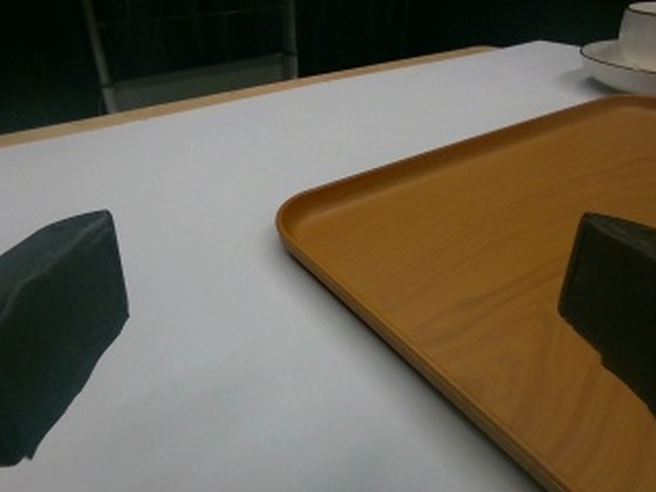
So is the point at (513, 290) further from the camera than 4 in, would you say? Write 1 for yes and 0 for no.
1
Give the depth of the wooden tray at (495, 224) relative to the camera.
24.5 cm
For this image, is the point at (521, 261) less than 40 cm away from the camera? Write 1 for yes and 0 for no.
1
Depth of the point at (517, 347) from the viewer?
17.1 cm
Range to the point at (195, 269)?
21.4 cm
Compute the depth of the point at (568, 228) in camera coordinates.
24.2 cm
